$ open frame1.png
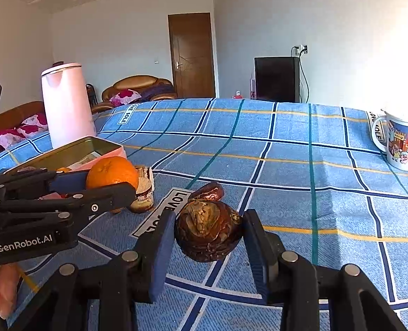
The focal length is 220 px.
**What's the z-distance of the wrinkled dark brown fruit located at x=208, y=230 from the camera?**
Approx. 0.3 feet.

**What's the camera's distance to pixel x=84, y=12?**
Approx. 10.2 feet.

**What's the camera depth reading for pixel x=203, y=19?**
Approx. 12.3 feet.

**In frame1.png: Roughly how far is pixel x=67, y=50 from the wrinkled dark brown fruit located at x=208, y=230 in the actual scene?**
Approx. 16.4 feet.

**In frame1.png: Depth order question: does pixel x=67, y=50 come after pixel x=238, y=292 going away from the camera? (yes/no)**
Yes.

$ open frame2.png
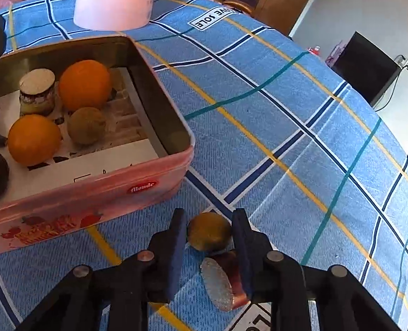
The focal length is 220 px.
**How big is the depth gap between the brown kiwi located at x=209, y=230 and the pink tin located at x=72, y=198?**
Approx. 0.1 feet.

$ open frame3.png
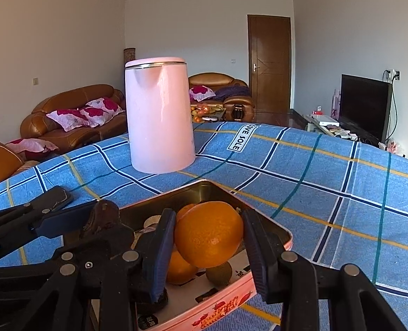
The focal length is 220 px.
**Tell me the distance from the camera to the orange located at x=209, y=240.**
Approx. 0.3 feet.

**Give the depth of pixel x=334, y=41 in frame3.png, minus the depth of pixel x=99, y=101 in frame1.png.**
-6.4 feet.

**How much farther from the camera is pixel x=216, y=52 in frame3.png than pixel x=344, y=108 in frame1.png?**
11.3 feet.

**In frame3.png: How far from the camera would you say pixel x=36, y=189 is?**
Approx. 1.1 feet.

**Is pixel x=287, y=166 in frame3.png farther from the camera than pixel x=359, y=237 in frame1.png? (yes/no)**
Yes.

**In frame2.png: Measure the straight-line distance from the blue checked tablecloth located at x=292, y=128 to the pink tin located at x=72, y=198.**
Approx. 0.7 feet.

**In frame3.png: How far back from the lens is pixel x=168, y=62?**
Approx. 1.1 feet.

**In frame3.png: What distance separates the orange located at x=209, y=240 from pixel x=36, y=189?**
Approx. 1.3 feet.

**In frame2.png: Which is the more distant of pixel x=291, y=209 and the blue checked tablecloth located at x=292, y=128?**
The blue checked tablecloth located at x=292, y=128.

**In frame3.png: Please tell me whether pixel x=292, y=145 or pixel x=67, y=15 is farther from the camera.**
Pixel x=67, y=15.

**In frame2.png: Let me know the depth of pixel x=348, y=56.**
Approx. 4.5 feet.

